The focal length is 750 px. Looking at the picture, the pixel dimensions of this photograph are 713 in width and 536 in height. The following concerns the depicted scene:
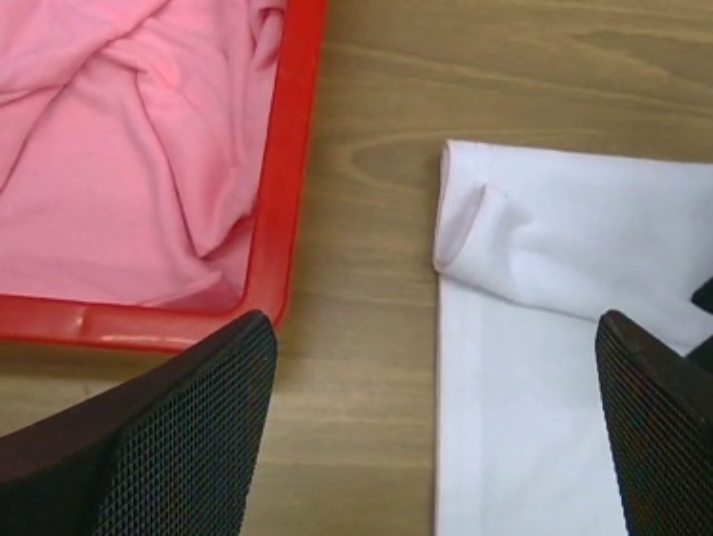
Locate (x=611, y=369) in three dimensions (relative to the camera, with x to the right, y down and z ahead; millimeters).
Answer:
(48, 19, 136)

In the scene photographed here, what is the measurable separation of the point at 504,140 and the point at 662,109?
8.3cm

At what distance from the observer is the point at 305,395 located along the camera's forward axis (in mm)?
314

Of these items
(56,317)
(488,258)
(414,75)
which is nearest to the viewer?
(56,317)

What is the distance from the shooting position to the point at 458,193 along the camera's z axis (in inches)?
13.04

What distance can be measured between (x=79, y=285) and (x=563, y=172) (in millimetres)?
212

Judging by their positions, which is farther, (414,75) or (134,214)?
(414,75)

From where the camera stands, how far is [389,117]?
0.343 m

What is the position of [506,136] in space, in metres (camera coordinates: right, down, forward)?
(0.070, -0.062, 0.342)

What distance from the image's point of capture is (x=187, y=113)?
32.4 cm

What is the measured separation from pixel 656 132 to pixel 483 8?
0.343ft

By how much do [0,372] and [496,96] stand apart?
0.239 metres

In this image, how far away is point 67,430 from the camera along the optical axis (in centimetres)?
9.4

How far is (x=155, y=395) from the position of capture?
10.4cm

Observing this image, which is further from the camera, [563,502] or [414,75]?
[414,75]

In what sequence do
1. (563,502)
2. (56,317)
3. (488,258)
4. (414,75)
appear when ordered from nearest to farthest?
(56,317) → (563,502) → (488,258) → (414,75)

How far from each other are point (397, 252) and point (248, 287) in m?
0.100

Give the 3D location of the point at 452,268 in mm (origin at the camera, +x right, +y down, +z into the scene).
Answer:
(42, 0, 322)

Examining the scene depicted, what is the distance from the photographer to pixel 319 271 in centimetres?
32.5

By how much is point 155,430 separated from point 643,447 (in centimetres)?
7.1

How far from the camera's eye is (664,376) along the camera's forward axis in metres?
0.102

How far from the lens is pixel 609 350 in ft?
0.456

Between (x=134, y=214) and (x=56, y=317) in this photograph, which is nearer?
(x=56, y=317)
